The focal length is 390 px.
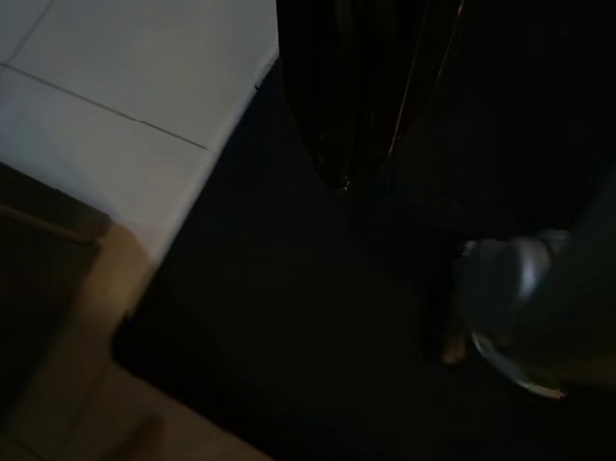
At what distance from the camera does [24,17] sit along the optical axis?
2.742ft

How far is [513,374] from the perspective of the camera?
0.287m

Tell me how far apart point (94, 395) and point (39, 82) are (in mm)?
640

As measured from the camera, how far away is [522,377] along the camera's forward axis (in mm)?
276

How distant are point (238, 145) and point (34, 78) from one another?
0.502 metres

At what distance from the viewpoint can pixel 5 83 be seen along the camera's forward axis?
0.804m

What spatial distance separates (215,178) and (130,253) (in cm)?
18.3

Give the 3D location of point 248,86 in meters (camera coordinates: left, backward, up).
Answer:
(0.105, -0.688, 0.252)

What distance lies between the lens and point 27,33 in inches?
32.52

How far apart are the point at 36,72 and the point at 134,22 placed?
22.6cm

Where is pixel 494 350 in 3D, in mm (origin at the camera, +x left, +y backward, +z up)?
(-144, -298, -93)

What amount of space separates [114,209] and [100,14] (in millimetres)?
469

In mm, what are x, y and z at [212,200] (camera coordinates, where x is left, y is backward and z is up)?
(155, -633, 49)

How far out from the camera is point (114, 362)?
584mm

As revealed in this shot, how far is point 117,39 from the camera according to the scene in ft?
2.633

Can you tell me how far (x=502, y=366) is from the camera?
293 millimetres

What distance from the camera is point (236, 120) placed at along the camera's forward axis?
0.669 metres
